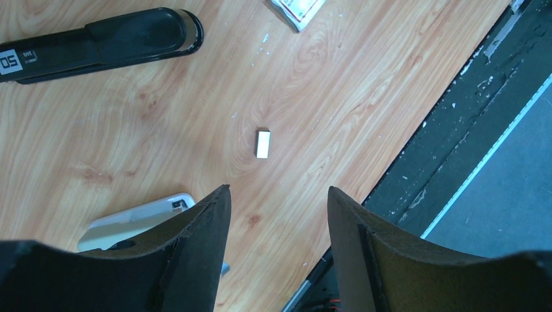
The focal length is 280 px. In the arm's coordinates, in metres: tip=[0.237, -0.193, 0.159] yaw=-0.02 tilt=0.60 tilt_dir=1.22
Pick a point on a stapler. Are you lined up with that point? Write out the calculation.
Stapler: pixel (152, 35)
Where the gripper would land if lowered vertically: (246, 128)
Gap right in the picture: about -0.068 m
Gap up in the picture: about 0.081 m
Picture right, in the arm's axes = (cos(yaw), sin(yaw)) = (cos(-0.02), sin(-0.02)) = (1.000, -0.020)
Picture up, in the arm's axes = (-sin(yaw), cos(yaw)) = (0.020, 1.000)
Move = gap right * picture right + gap up * picture up = -0.068 * (1.000, -0.020) + 0.081 * (0.020, 1.000) = (-0.066, 0.082) m
New position = tip + move = (0.237, -0.193) + (-0.066, 0.082) = (0.171, -0.111) m
Length of the move = sqrt((-0.066)^2 + 0.082^2) = 0.105 m
Lined up (within 0.02 m)? 0.105 >= 0.02, so no
